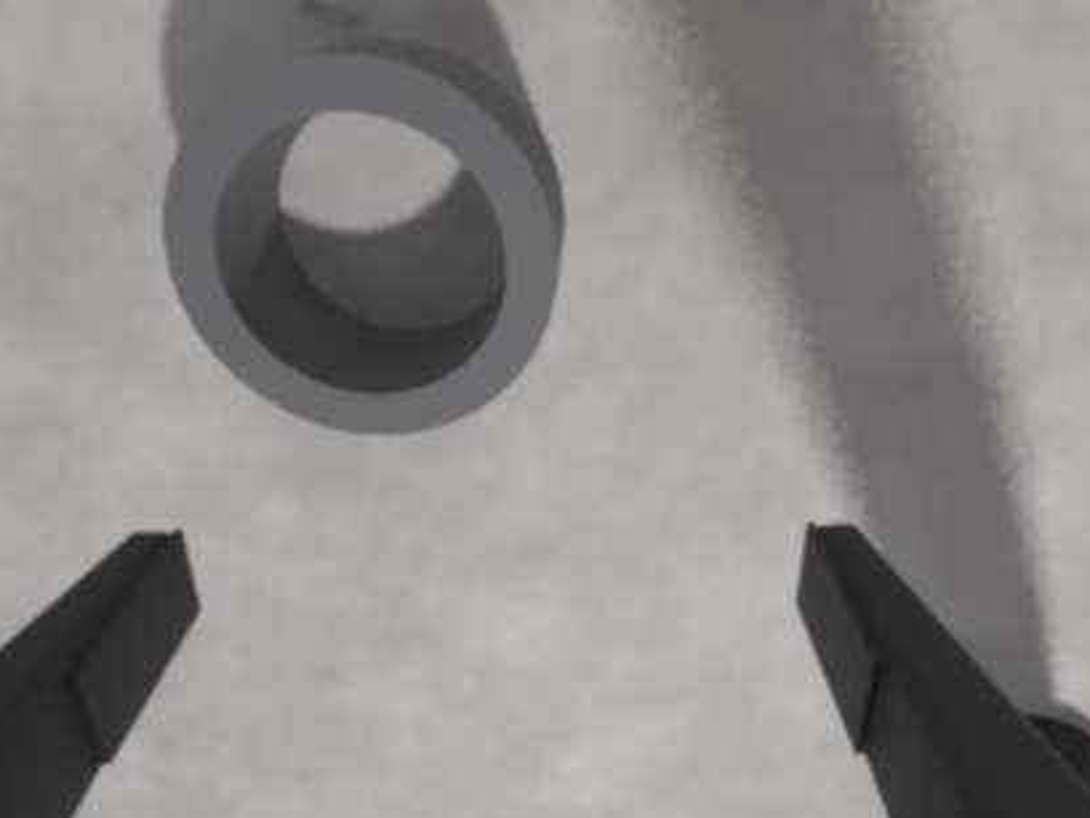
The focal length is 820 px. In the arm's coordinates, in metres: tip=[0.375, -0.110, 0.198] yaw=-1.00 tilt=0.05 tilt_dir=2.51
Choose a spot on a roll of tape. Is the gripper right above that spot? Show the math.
Roll of tape: pixel (278, 299)
Where the gripper would land: (540, 320)
Offset right in the picture ≈ -0.080 m
Offset up in the picture ≈ -0.004 m
Picture right, in the arm's axes = (cos(yaw), sin(yaw)) = (cos(-1.00), sin(-1.00)) = (0.540, -0.841)
Picture up, in the arm's axes = (-sin(yaw), cos(yaw)) = (0.841, 0.540)
Move = offset right * picture right + offset up * picture up = -0.080 * (0.540, -0.841) + (-0.004) * (0.841, 0.540) = (-0.047, 0.065) m
Target = tip + move = (0.375, -0.110) + (-0.047, 0.065) = (0.328, -0.045) m
Length of the move = sqrt((-0.047)^2 + 0.065^2) = 0.080 m
Lined up (within 0.02 m)? 0.080 >= 0.02, so no
